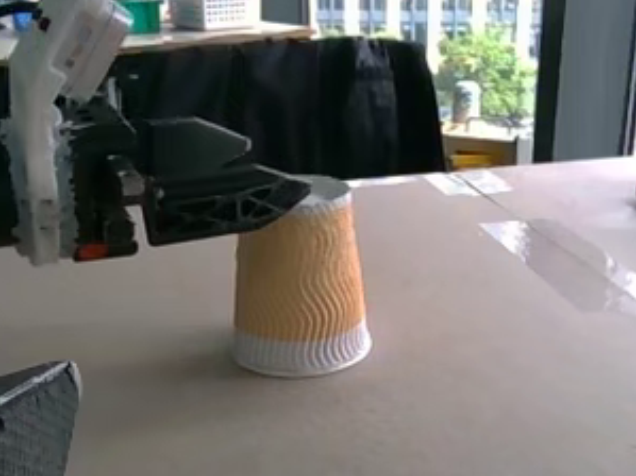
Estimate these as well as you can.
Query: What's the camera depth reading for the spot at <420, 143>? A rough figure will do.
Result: Around 44 inches
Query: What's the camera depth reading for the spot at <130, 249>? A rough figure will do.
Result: Around 15 inches
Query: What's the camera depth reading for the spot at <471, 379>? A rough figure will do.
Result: Around 16 inches
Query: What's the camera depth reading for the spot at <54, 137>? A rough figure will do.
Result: Around 13 inches
